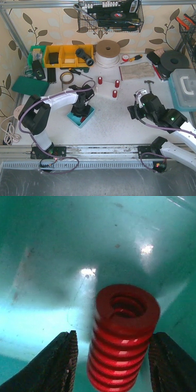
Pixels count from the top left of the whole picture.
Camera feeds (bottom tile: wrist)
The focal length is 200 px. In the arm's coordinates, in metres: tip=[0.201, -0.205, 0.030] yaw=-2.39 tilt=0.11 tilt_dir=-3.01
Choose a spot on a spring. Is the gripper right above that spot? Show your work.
Spring: at (121, 353)
Where the gripper would land: (115, 343)
Gap right in the image ≈ 0.001 m
Gap up in the image ≈ 0.001 m
Image right, in the arm's axes = (cos(yaw), sin(yaw)) = (cos(-2.39), sin(-2.39)) = (-0.731, -0.683)
Image up, in the arm's axes = (-sin(yaw), cos(yaw)) = (0.683, -0.731)
Move = gap right * image right + gap up * image up = 0.001 * (-0.731, -0.683) + 0.001 * (0.683, -0.731) = (0.000, -0.001) m
Target = tip + move = (0.201, -0.205) + (0.000, -0.001) = (0.201, -0.206) m
Length of the move = sqrt(0.000^2 + (-0.001)^2) = 0.001 m
Lined up (within 0.02 m)? 0.001 < 0.02, so yes
